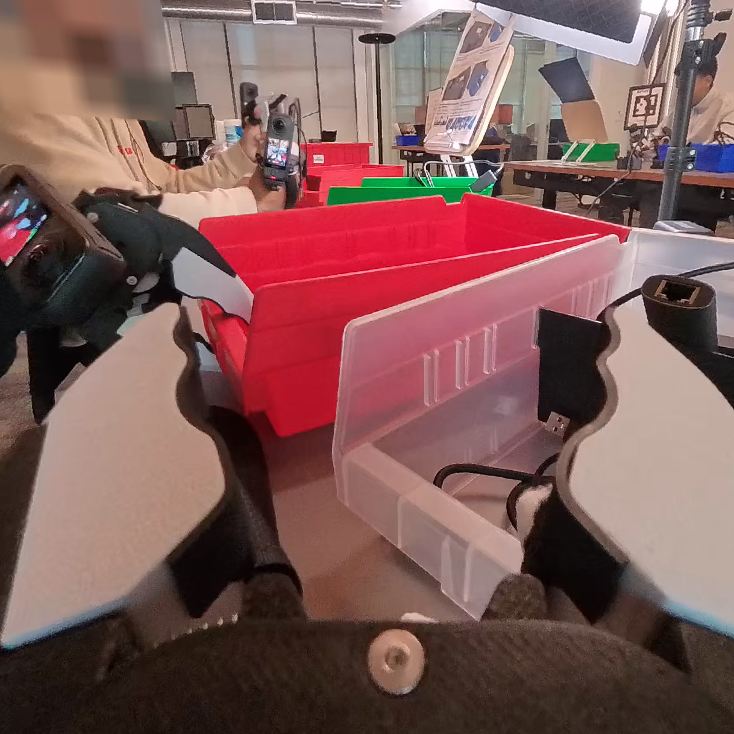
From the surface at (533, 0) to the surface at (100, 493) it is 32.1 inches.
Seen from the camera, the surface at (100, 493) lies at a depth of 3.0 inches.
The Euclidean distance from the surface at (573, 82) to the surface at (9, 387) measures 118.0 inches.
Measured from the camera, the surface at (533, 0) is 24.7 inches away.
